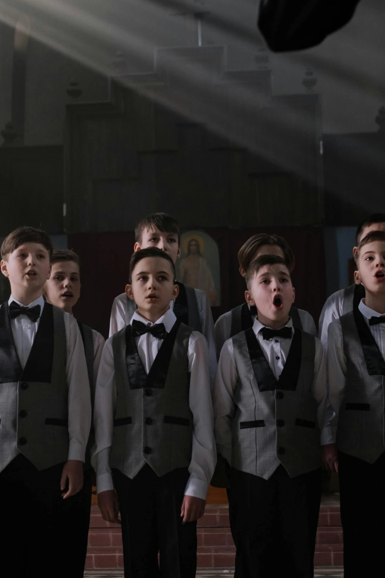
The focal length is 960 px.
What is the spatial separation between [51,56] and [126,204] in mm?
3940

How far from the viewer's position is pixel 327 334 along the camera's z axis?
356 centimetres

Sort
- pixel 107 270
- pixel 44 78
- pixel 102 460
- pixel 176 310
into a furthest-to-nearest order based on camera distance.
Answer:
pixel 44 78
pixel 107 270
pixel 176 310
pixel 102 460

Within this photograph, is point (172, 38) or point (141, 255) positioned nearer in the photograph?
point (141, 255)

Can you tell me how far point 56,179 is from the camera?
1517 cm

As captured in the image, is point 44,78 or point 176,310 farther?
point 44,78

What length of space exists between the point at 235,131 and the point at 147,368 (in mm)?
11902

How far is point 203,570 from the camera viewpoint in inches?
299

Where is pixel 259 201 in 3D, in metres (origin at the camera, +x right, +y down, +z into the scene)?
(1.01, -1.32, 14.61)

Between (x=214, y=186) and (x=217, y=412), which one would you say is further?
(x=214, y=186)

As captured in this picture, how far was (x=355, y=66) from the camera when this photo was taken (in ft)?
53.7

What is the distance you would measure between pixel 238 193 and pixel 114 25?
4.71m

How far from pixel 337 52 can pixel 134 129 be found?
3.99m

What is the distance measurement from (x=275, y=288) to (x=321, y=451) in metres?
0.59

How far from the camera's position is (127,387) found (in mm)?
3371

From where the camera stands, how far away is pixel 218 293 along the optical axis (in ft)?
46.8

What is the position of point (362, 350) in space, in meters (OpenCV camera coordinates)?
(0.60, 0.22, 3.41)

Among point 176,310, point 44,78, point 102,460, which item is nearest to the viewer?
point 102,460

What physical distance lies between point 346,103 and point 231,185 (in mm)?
2869

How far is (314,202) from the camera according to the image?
14.4 meters

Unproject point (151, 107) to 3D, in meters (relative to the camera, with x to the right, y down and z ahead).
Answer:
(-0.64, -2.84, 15.07)

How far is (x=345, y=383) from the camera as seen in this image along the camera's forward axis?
3.41 m

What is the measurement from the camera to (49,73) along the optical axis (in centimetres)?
1703
